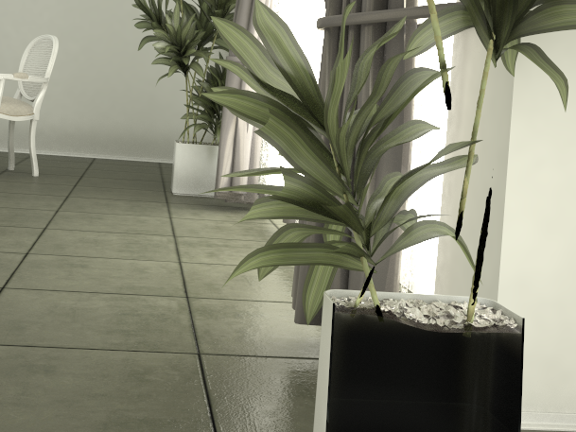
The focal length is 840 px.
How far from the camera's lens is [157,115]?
26.5ft

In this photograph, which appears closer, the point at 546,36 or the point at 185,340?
the point at 546,36

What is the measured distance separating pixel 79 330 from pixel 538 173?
4.34ft

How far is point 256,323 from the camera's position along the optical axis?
267 cm

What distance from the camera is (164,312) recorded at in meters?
2.70

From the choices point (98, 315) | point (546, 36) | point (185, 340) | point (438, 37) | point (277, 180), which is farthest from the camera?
point (277, 180)

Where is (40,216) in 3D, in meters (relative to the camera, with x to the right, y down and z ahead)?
(-1.29, 0.00, 4.32)

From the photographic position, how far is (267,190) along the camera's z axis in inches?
61.2

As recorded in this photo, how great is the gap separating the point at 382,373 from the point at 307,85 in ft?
1.83

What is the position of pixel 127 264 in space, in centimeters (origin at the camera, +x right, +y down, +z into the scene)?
(-64, 19, 335)

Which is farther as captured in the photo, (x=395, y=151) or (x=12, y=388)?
(x=395, y=151)

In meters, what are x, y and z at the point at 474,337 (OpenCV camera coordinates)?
(0.35, 0.23, 1.66)

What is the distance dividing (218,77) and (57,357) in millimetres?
3574

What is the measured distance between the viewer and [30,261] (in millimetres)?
3242

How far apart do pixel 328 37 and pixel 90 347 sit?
1074 mm

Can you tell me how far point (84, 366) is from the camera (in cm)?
213

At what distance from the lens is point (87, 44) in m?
7.86

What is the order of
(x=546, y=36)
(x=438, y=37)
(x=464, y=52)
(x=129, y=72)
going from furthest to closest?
(x=129, y=72), (x=464, y=52), (x=546, y=36), (x=438, y=37)

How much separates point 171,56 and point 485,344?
424 centimetres

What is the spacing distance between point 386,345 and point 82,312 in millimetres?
1268

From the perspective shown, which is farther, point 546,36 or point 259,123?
point 546,36

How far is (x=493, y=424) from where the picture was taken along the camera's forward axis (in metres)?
1.64

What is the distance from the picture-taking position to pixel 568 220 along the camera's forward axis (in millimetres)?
1990
